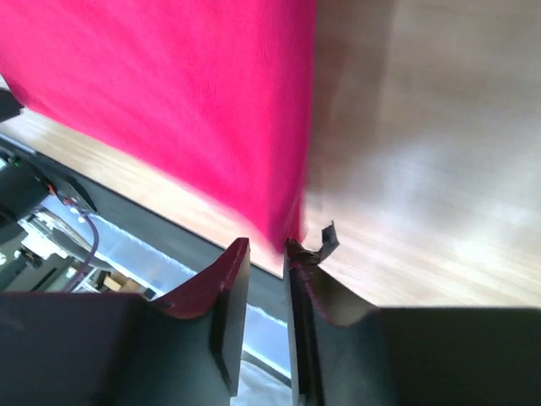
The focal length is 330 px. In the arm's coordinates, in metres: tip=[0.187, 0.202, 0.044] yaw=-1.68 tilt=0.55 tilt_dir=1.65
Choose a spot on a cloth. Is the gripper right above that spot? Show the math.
Cloth: at (196, 88)
Spot straight below the gripper: (283, 217)
Offset right in the picture ≈ -0.044 m
Offset up in the picture ≈ 0.052 m
Picture right, in the arm's axes = (cos(yaw), sin(yaw)) = (cos(-1.68), sin(-1.68)) = (-0.109, -0.994)
Picture up, in the arm's axes = (-sin(yaw), cos(yaw)) = (0.994, -0.109)
Move = offset right × picture right + offset up × picture up = -0.044 × (-0.109, -0.994) + 0.052 × (0.994, -0.109) = (0.056, 0.038) m
New position = tip + move = (0.187, 0.202) + (0.056, 0.038) = (0.243, 0.240) m
Length of the move = √(0.056² + 0.038²) = 0.068 m
Lined up (within 0.02 m)? 0.068 ≥ 0.02, so no
